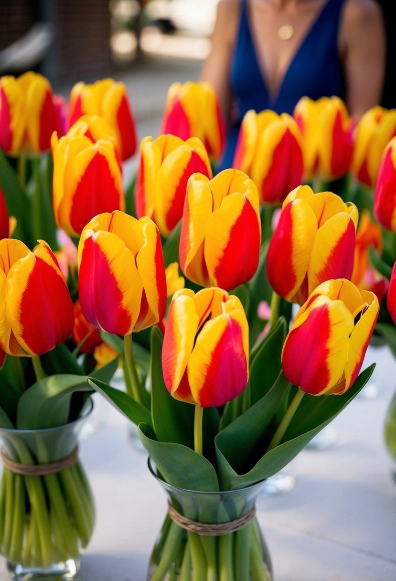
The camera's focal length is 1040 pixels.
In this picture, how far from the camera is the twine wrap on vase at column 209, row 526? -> 79.9cm
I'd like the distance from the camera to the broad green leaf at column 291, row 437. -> 80.8cm
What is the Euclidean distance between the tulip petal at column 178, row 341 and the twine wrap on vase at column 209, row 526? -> 18.5cm
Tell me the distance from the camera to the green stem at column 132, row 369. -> 80.9cm
